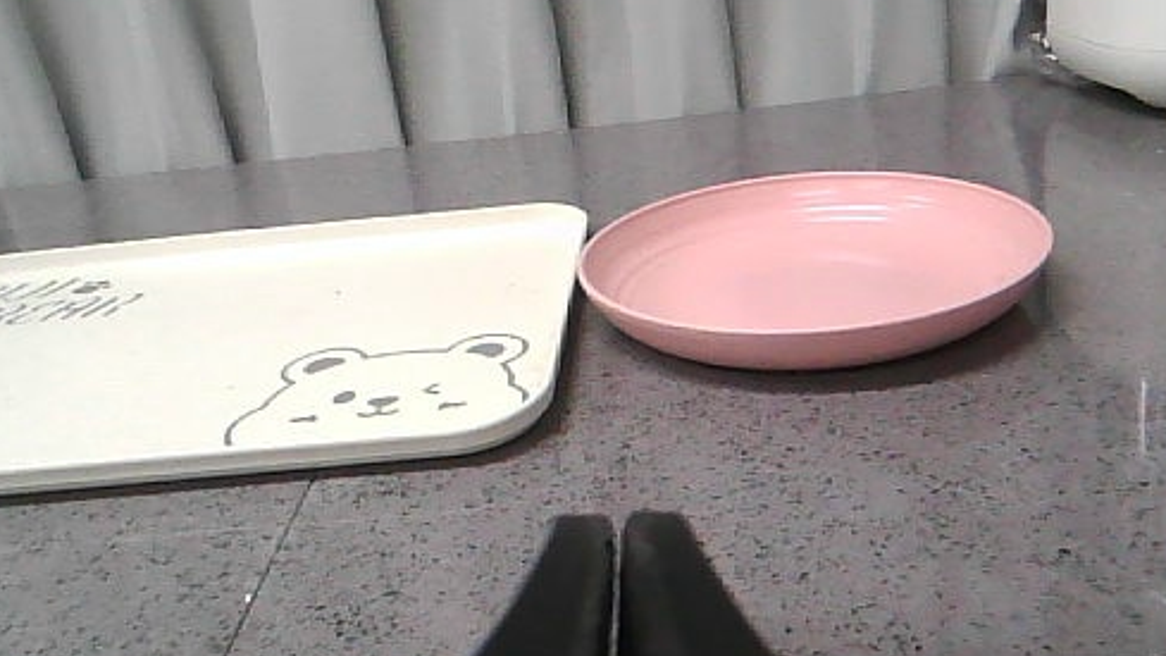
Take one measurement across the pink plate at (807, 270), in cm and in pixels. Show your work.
Real span ≈ 18.8 cm
Edge pixels: (580, 270), (1038, 270)
Span in pixels = 1038 − 580 = 458 px
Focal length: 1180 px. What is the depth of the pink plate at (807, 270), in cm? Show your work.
Depth = focal length × real span ÷ span in pixels = 1180 × 18.8 ÷ 458 = 48.4 cm
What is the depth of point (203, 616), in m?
0.35
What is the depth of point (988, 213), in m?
0.53
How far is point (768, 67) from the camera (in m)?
0.89
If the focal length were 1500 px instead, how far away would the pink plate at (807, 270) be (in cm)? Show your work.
Depth = focal length × real span ÷ span in pixels = 1500 × 18.8 ÷ 458 = 61.6 cm
